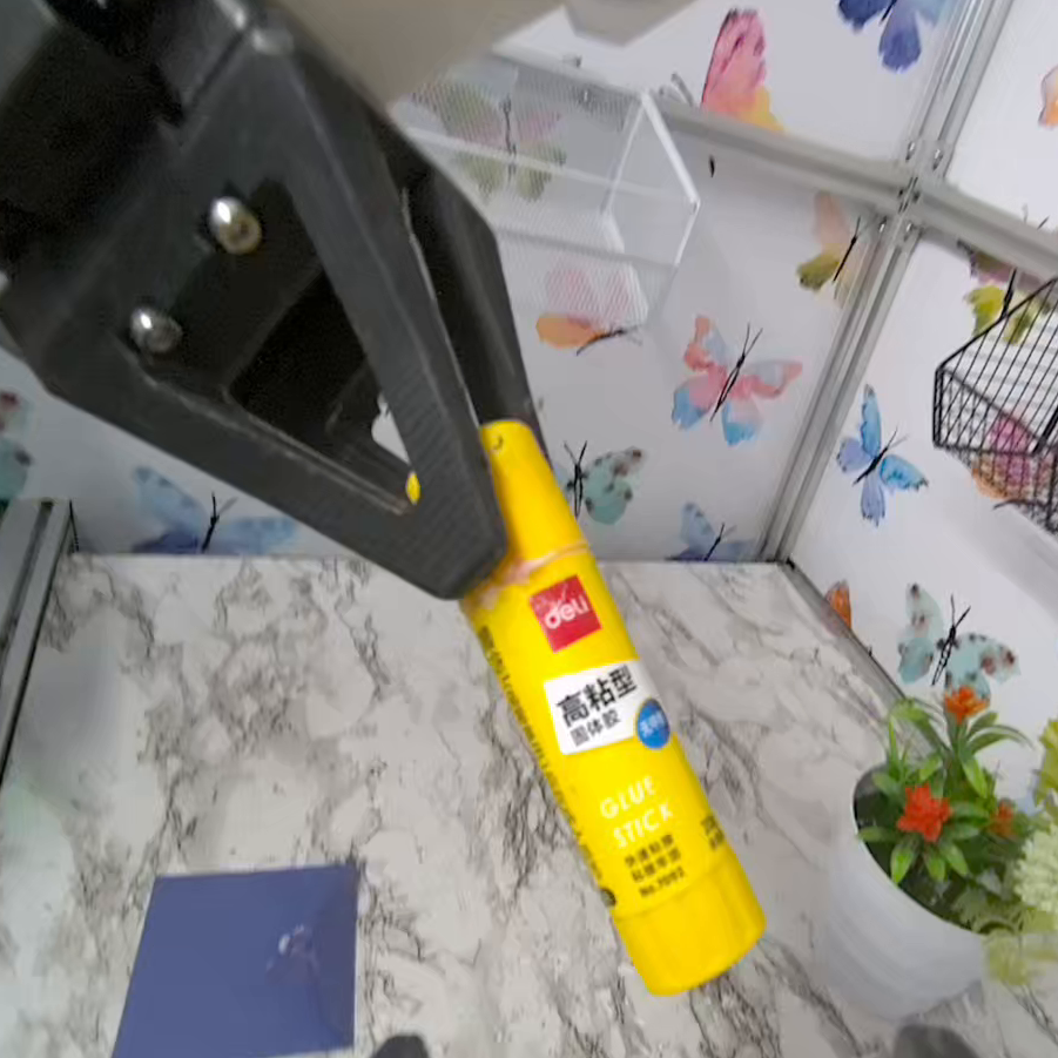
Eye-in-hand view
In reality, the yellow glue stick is 0.020 m wide.
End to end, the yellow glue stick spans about 0.068 m.
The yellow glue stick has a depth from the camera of 0.115 m.
